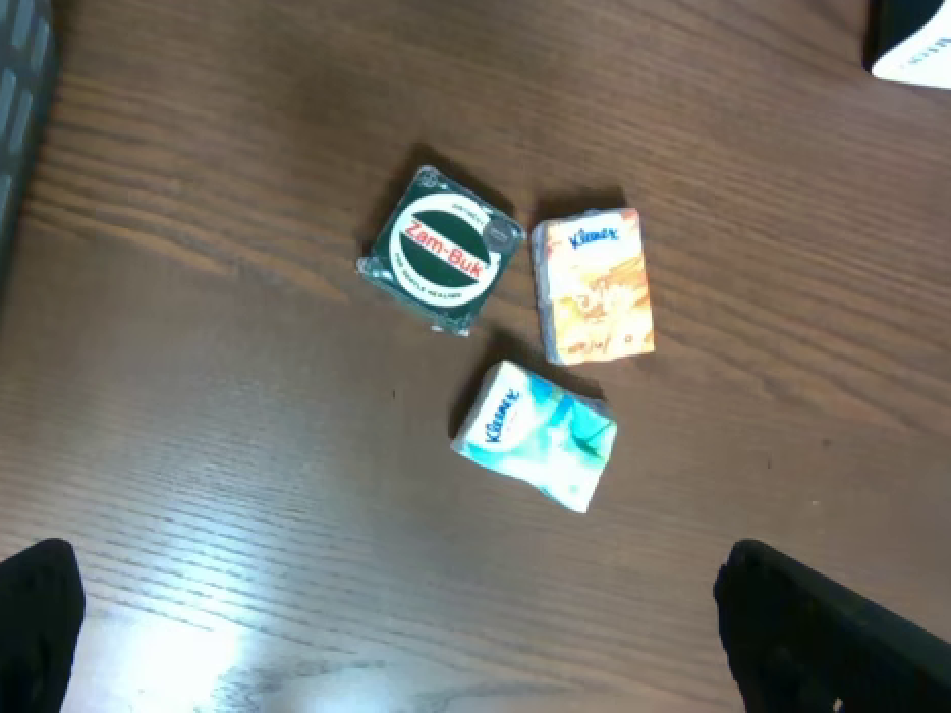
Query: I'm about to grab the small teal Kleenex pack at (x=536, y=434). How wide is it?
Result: about 4.8 centimetres
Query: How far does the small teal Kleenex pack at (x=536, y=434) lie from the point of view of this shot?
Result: about 32.2 centimetres
